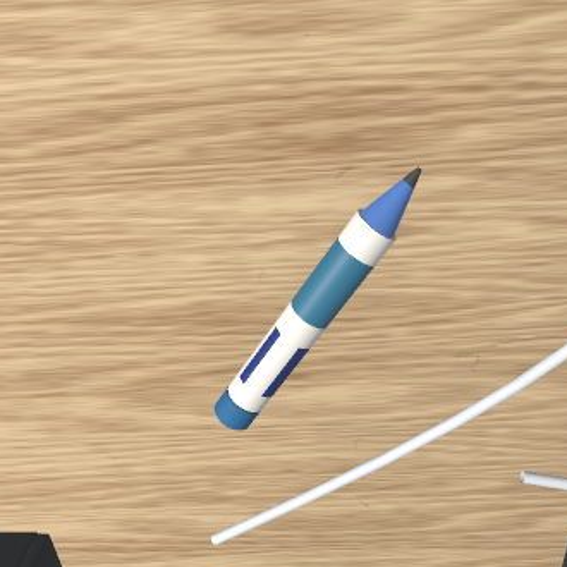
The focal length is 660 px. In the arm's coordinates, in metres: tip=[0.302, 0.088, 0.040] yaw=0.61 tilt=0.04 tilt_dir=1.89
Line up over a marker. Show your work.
Marker: at (315, 304)
Going straight down, the gripper lands at: (326, 306)
Error right in the image ≈ -0.004 m
Error up in the image ≈ 0.001 m
Image right, in the arm's axes = (cos(yaw), sin(yaw)) = (cos(0.61), sin(0.61)) = (0.820, 0.573)
Image up, in the arm's axes = (-sin(yaw), cos(yaw)) = (-0.573, 0.820)
Move = error right × image right + error up × image up = -0.004 × (0.820, 0.573) + 0.001 × (-0.573, 0.820) = (-0.004, -0.001) m
New position = tip + move = (0.302, 0.088) + (-0.004, -0.001) = (0.298, 0.087) m
Length of the move = √((-0.004)² + (-0.001)²) = 0.004 m
Lined up before moving (within 0.02 m)? 0.004 < 0.02, so yes
